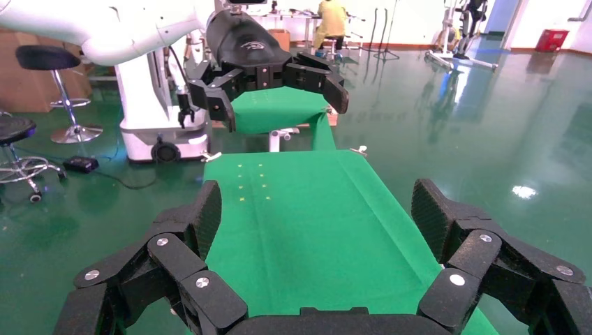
**Identify whichever of pixel 343,251 and pixel 202,116 lies farther from the camera.**
pixel 202,116

**Identify whichever of pixel 287,158 and pixel 306,229 lies farther from the camera.**
pixel 287,158

**Identify whichever of pixel 188,156 and pixel 61,280 lies farther from the camera.**
pixel 188,156

**How far away from the viewer does pixel 174,195 sit? (Unit: m)**
approximately 1.85 metres

**Calculate the distance from pixel 343,251 to pixel 61,280. (Unit: m)**
approximately 1.33 metres

